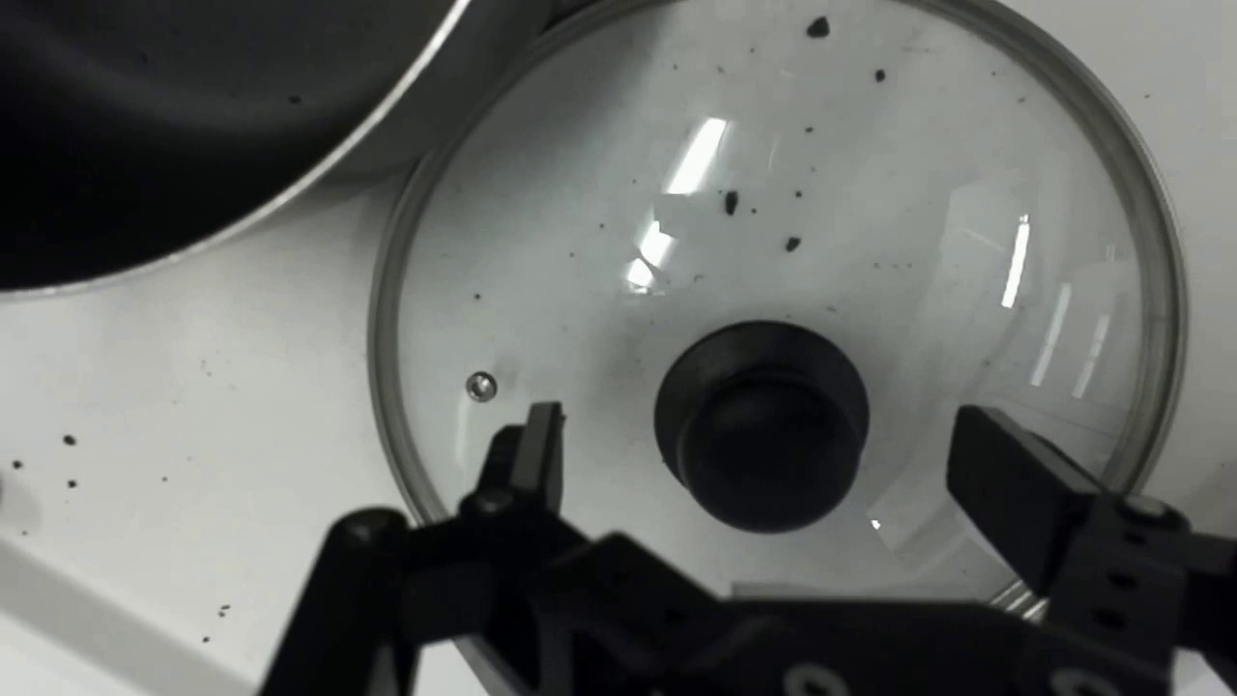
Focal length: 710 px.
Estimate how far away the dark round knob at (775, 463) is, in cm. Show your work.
True size ~ 4.6 cm
Endpoints: (710, 398), (825, 514)
Apparent size = sqrt((825 - 710)**2 + (514 - 398)**2) = 163 px
Depth = focal length * true size / apparent size = 710 * 4.6 / 163 = 20.0 cm
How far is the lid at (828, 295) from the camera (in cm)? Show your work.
True size ~ 25.1 cm
Endpoints: (378, 279), (1180, 309)
Apparent size = sqrt((1180 - 378)**2 + (309 - 279)**2) = 803 px
Depth = focal length * true size / apparent size = 710 * 25.1 / 803 = 22.2 cm
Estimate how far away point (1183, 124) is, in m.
0.20
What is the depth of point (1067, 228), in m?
0.21
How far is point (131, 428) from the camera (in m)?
0.26
